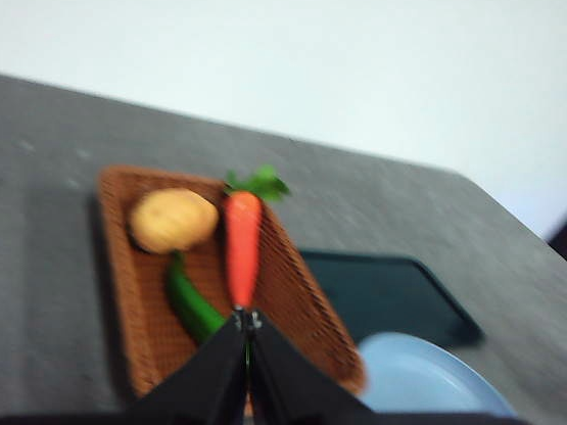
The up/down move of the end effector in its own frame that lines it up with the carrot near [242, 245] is 111mm down.
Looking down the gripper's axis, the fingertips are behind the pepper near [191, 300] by 244mm.
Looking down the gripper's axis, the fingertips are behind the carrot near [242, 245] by 329mm.
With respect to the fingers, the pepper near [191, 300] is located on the left.
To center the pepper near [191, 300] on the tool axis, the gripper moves 49mm left and 128mm down.
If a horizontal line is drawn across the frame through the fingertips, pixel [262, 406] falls below it.
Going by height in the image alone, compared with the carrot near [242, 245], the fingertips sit lower.
